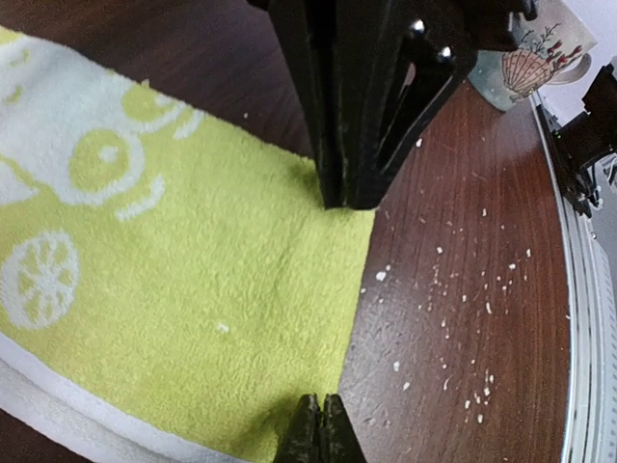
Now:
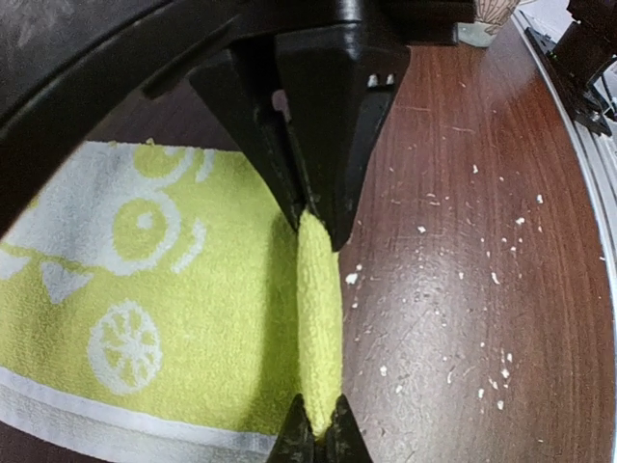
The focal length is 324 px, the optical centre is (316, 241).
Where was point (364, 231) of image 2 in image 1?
[395, 238]
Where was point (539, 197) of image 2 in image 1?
[528, 251]
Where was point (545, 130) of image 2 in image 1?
[539, 197]
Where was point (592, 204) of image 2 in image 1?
[566, 270]
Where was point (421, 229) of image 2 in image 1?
[439, 249]
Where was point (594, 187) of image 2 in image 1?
[570, 256]
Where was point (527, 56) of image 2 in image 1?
[535, 129]
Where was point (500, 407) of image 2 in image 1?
[480, 421]
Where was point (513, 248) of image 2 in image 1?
[504, 287]
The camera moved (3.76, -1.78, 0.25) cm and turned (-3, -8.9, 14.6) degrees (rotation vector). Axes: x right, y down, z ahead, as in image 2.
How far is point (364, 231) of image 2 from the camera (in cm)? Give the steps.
In image 1: (395, 238)
Lens distortion: small
Without the rotation = (395, 238) rotated by (3, 8.9, -14.6) degrees = (445, 193)
Shift in x = 445 − 364 = 81 px
Pixels from centre = 445 − 316 = 129 px
Depth = (focal length × move right − pixels from centre × move ahead) ÷ shift = (324 × 3.76 − 129 × 0.25) ÷ 81 = (1218.24 − 32.25) ÷ 81 = 1185.99 ÷ 81 = 14.6 cm
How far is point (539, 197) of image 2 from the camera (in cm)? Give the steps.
In image 1: (528, 251)
Lens distortion: too large to triangulate
Depth ≈ 17.8 cm
